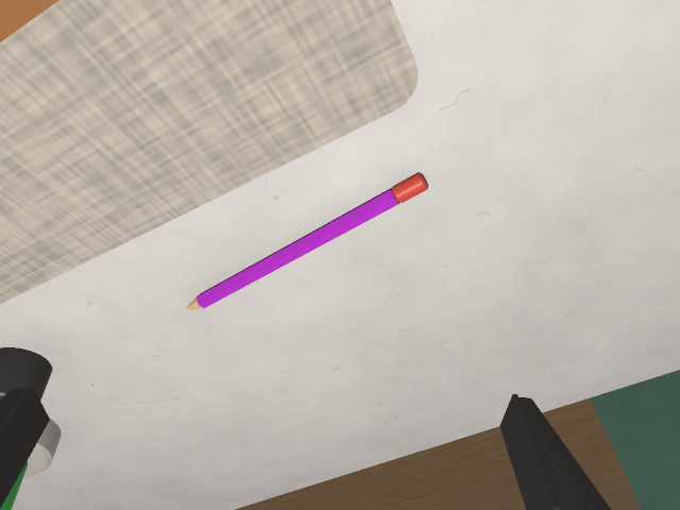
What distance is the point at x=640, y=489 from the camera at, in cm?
121.7 cm.
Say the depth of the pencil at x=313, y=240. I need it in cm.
21.7 cm.
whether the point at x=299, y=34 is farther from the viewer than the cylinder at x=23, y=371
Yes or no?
No.
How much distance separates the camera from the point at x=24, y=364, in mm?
268 mm.
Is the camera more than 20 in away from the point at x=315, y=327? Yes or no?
No.
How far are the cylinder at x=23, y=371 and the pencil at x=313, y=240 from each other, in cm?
18.7 cm.
